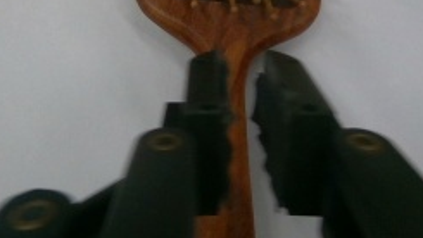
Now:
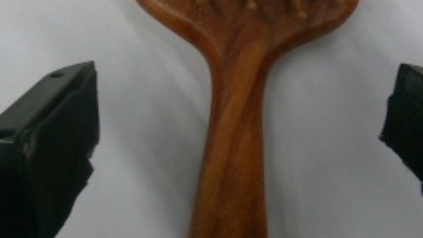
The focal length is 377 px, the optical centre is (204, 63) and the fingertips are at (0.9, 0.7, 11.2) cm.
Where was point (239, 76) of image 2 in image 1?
[225, 69]
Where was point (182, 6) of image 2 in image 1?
[178, 12]
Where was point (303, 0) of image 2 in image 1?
[274, 8]
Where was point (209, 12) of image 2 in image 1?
[200, 17]
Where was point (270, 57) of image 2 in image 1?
[250, 54]
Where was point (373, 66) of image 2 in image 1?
[337, 68]
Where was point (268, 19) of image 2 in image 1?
[247, 23]
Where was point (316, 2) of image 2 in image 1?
[286, 10]
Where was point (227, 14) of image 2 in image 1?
[214, 19]
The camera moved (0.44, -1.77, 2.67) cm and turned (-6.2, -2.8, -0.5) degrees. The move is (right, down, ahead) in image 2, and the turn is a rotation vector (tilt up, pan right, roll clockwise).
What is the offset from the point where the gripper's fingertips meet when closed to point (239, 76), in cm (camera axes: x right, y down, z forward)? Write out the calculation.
In image 1: (225, 69)
Lens distortion: small
Corrected for the turn = (225, 69) rotated by (6.2, 2.8, 0.5) degrees = (244, 28)
Disparity in y = 28 − 76 = -48 px
Pixels from centre = 28 − 63 = -35 px
Depth = (focal length × move down − pixels from centre × move ahead) / disparity = (377 × (-1.77) − (-35) × 2.67) / (-48) = (-667.29 − (-93.45)) / (-48) = -573.84 / (-48) = 12.0 cm
Right of the camera = (x − centre x) × depth / focal length = (239 − 204) × 12.0 / 377 = 1.1 cm
Down from the camera = (y − centre y) × depth / focal length = (76 − 63) × 12.0 / 377 = 0.4 cm
From the fingertips = (right, down, depth) − fingertips = (1.1, 0.4, 12.0) − (0.9, 0.7, 11.2) = (0.2, -0.3, 0.8) cm
Would closing now pinch that exact spot? maybe
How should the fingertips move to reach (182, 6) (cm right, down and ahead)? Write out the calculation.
In image 1: (178, 12)
Lens distortion: small
Corrected for the turn = (178, 12) rotated by (6.2, 2.8, 0.5) degrees = (197, -30)
Disparity in y = -30 − 6 = -36 px
Pixels from centre = -30 − 63 = -93 px
Depth = (focal length × move down − pixels from centre × move ahead) / disparity = (377 × (-1.77) − (-93) × 2.67) / (-36) = (-667.29 − (-248.31)) / (-36) = -418.98 / (-36) = 11.6 cm
Right of the camera = (x − centre x) × depth / focal length = (182 − 204) × 11.6 / 377 = -0.7 cm
Down from the camera = (y − centre y) × depth / focal length = (6 − 63) × 11.6 / 377 = -1.8 cm
From the fingertips = (right, down, depth) − fingertips = (-0.7, -1.8, 11.6) − (0.9, 0.7, 11.2) = (-1.6, -2.5, 0.4) cm
Would closing now pinch that exact spot? no
